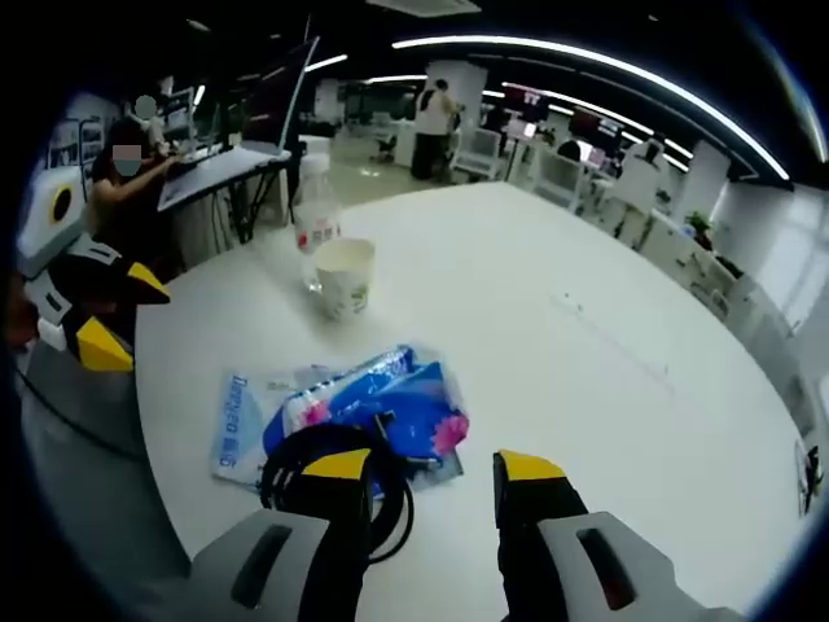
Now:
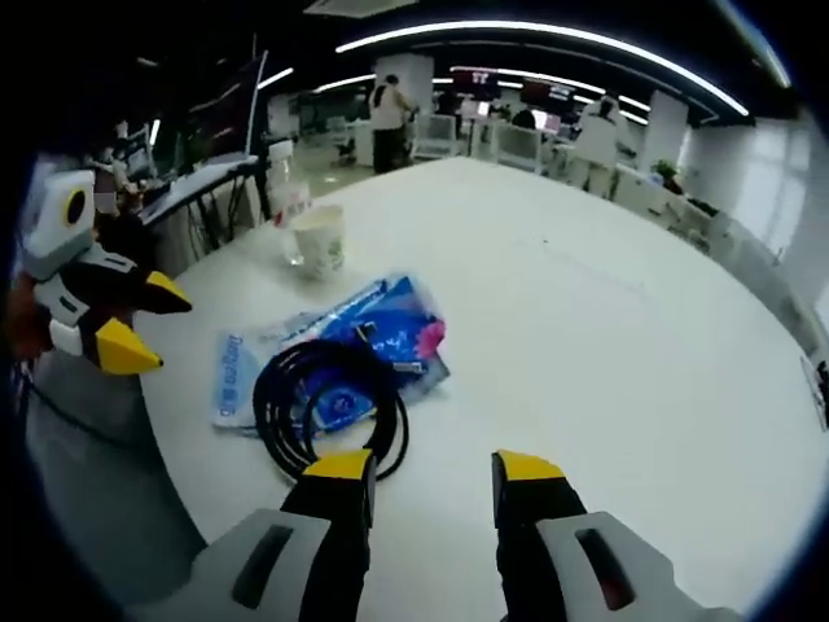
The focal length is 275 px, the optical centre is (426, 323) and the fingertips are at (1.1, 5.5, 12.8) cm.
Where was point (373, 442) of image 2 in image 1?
[376, 522]
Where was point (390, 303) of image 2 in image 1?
[414, 386]
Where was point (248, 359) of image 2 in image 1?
[251, 407]
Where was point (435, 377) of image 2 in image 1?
[449, 473]
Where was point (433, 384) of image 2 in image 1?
[445, 478]
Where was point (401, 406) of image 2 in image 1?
[408, 494]
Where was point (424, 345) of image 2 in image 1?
[442, 438]
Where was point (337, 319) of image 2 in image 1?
[353, 387]
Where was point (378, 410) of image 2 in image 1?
[385, 496]
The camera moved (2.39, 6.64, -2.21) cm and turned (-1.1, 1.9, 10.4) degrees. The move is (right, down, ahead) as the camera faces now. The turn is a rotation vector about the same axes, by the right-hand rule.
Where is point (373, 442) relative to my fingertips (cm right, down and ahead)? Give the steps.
In image 1: (376, 522)
Lens distortion: too large to triangulate
Estimated depth ≈ 18.8 cm
Right of the camera ≈ -3.9 cm
Down from the camera ≈ 8.9 cm
Offset = (right, down, depth) − fingertips = (-3.9, 8.9, 18.8) − (1.1, 5.5, 12.8) = (-5.0, 3.4, 6.0) cm
Would closing now pinch that exact spot? no
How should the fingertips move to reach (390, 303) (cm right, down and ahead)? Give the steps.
In image 1: (414, 386)
Lens distortion: small
With the camera's turn undone = (414, 386) rotated by (1.1, -1.9, -10.4) degrees = (416, 383)
Shift in y = 383 − 303 = 80 px
Pixels from centre = 383 − 323 = 60 px
Depth = (focal length × move down − pixels from centre × move ahead) ÷ shift = (275 × 6.64 − 60 × (-2.21)) ÷ 80 = (1826 − (-132.6)) ÷ 80 = 1958.6 ÷ 80 = 24.5 cm
Right of the camera = (x − centre x) × depth ÷ focal length = (390 − 426) × 24.5 ÷ 275 = -3.2 cm
Down from the camera = (y − centre y) × depth ÷ focal length = (303 − 323) × 24.5 ÷ 275 = -1.8 cm
Offset = (right, down, depth) − fingertips = (-3.2, -1.8, 24.5) − (1.1, 5.5, 12.8) = (-4.3, -7.3, 11.7) cm
Would closing now pinch that exact spot? no
